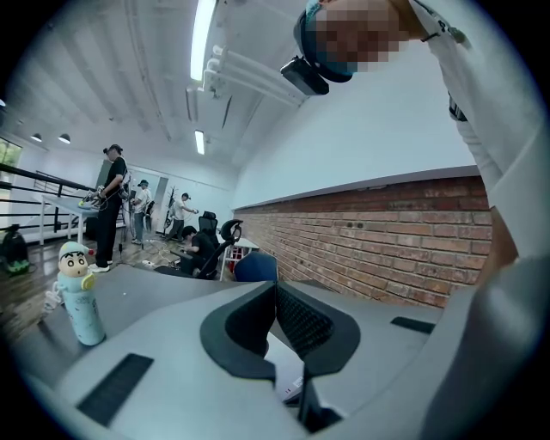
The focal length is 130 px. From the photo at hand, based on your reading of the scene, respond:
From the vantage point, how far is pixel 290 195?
4.201ft

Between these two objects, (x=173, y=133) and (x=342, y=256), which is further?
(x=173, y=133)

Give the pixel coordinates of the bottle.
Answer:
(79, 292)

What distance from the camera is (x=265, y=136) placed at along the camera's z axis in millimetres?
2880

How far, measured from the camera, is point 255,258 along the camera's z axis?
123.4 centimetres

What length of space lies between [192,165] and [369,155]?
547.4cm

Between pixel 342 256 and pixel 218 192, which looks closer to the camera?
pixel 342 256

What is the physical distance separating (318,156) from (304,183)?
0.258 metres

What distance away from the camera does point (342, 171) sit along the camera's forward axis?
772 millimetres

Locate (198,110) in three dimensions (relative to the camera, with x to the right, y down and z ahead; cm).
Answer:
(-139.7, -200.0, 179.2)

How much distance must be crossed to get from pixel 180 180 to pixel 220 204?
178.9 cm

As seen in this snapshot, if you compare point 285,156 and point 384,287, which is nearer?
point 384,287

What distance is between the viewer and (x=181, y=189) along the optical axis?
422.3cm

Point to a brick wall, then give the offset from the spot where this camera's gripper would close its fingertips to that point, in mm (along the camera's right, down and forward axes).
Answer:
[378,250], offset (567, 124, 480)

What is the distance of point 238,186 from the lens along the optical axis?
430.1cm

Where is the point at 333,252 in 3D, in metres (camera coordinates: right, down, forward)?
(0.420, 0.241, 0.857)

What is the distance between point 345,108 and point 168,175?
5.601 metres

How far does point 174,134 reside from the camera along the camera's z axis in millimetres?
3481

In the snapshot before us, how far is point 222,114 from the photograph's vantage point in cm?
191.8
